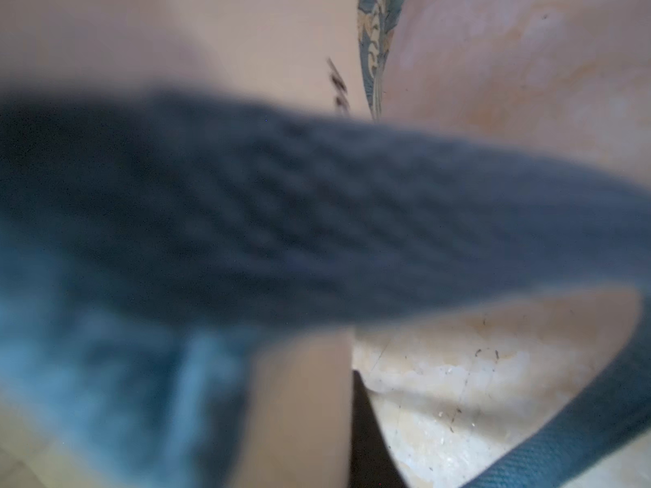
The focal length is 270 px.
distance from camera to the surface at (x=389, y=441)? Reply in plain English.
Estimated at 20.4 cm.

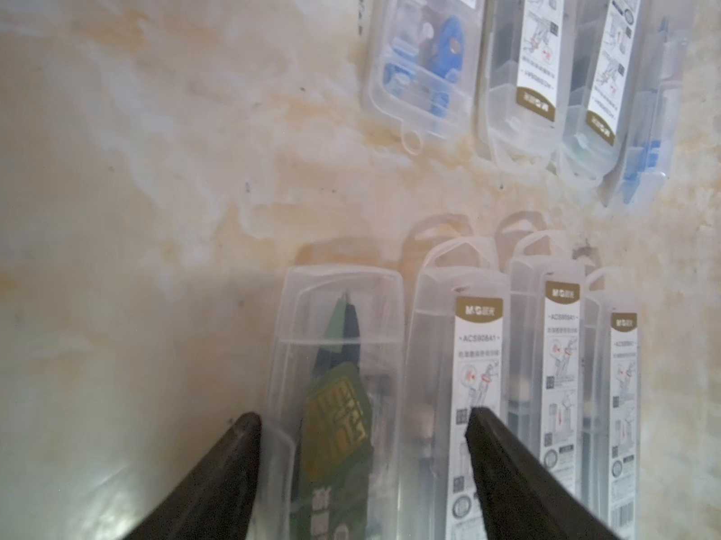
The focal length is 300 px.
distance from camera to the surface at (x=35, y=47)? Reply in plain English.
Estimated at 7.9 cm.

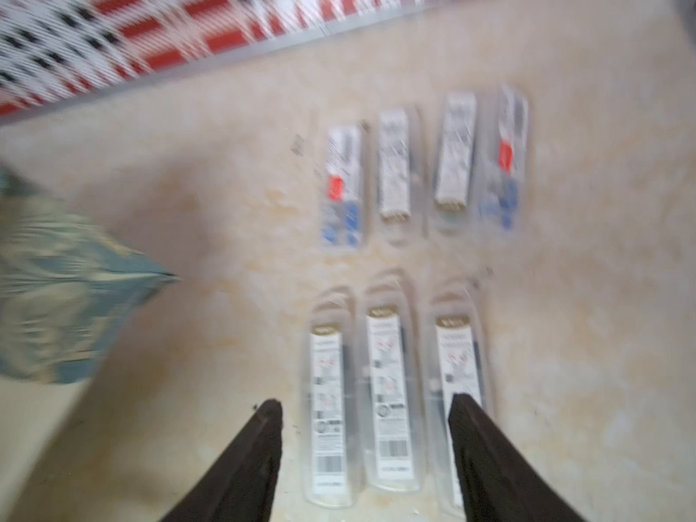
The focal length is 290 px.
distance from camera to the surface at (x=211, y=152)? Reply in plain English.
Estimated at 39.4 cm.

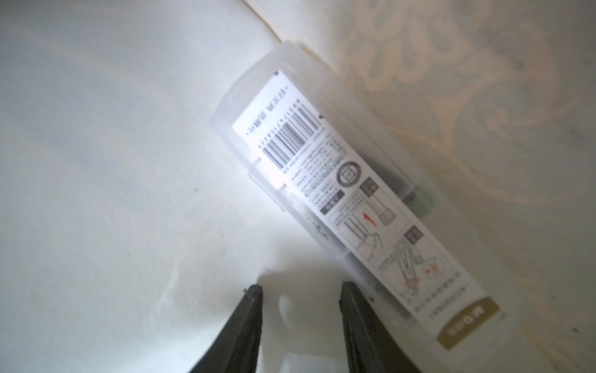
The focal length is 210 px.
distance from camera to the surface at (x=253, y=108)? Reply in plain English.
Estimated at 7.7 cm.

